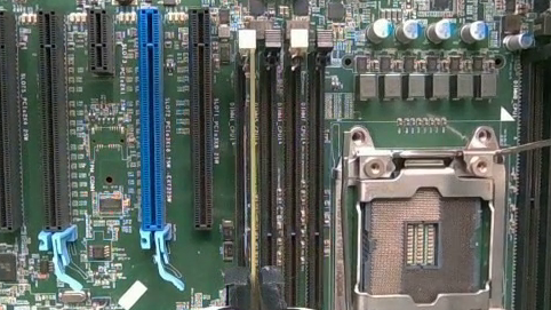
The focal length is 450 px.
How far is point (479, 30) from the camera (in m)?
0.19
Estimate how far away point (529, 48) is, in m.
0.19
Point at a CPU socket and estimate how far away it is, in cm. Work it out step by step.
Location: (420, 214)
Endpoints: (335, 240), (504, 240)
Apparent span = 504 − 335 = 169 px
Real span ≈ 7.6 cm
Distance = focal length × real span / apparent span = 450 × 7.6 / 169 = 20.2 cm
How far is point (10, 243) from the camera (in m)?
0.20
